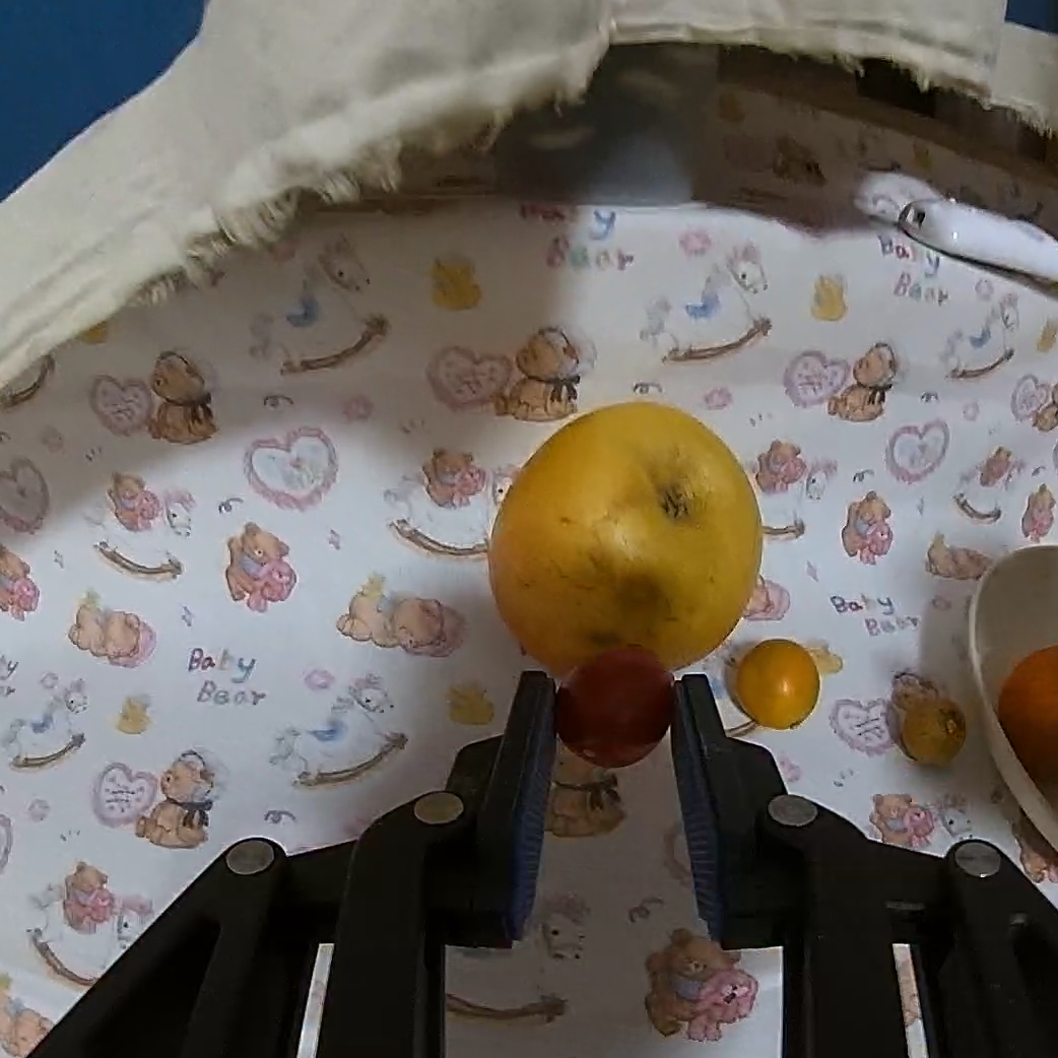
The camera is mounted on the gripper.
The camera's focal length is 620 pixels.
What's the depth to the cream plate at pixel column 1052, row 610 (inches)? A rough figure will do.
Around 9in
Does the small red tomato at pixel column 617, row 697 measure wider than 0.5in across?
Yes
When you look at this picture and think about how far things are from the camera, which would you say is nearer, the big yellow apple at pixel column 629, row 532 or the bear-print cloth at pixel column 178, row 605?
The big yellow apple
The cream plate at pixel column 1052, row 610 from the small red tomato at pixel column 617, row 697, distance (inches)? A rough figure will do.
Around 10in
